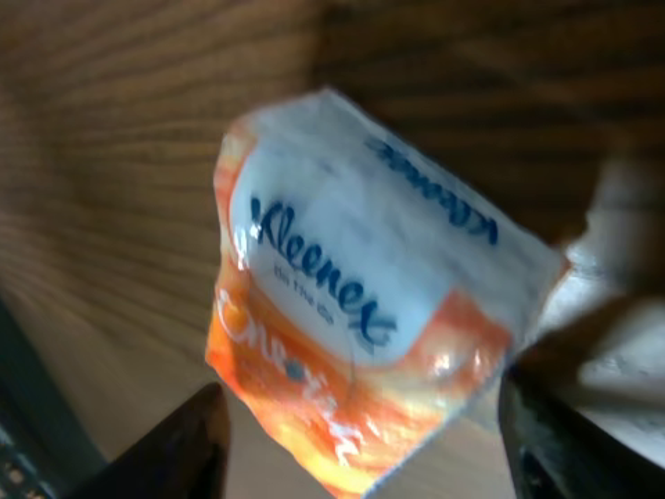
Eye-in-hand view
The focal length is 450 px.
[INFO] the surface at (155, 209) z distance from camera: 14.4cm
[INFO] the surface at (406, 387) z distance from camera: 6.8cm
[INFO] the surface at (78, 83) z distance from camera: 13.5cm
